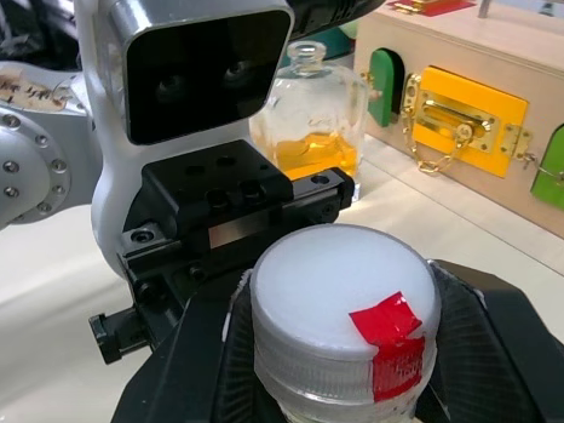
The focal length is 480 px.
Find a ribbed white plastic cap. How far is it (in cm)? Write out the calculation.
Pixel: (323, 273)
Edge pixels: (254, 324), (437, 324)
Span in the image = 437 - 254 = 183 px
Real span ≈ 3.3 cm
Distance from the camera = focal length · real span / span in the image = 480 · 3.3 / 183 = 8.7 cm
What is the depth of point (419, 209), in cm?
44.0
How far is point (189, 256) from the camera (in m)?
0.136
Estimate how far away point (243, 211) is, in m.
0.137
